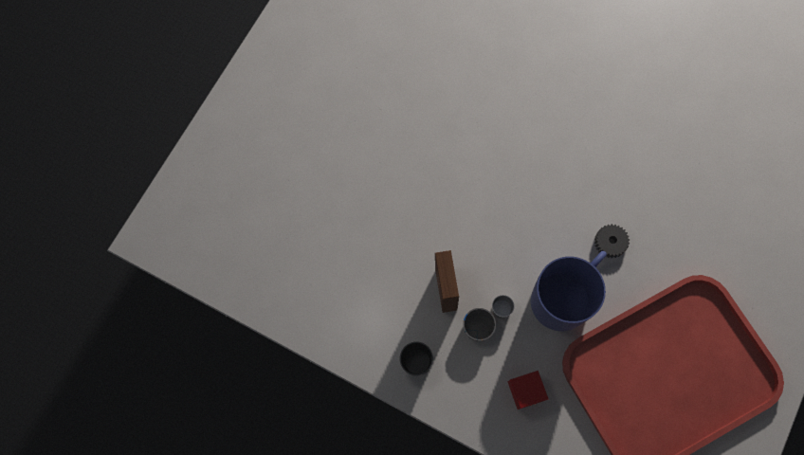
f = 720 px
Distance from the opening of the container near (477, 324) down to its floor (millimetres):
24
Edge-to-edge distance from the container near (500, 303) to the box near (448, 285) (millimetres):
52
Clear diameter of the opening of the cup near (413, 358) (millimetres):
46
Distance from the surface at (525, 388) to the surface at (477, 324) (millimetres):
123
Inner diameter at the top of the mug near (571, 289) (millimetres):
92
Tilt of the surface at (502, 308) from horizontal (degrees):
0
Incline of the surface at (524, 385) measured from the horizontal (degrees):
0
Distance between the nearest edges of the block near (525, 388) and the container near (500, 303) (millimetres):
90
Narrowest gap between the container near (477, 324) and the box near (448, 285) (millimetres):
17
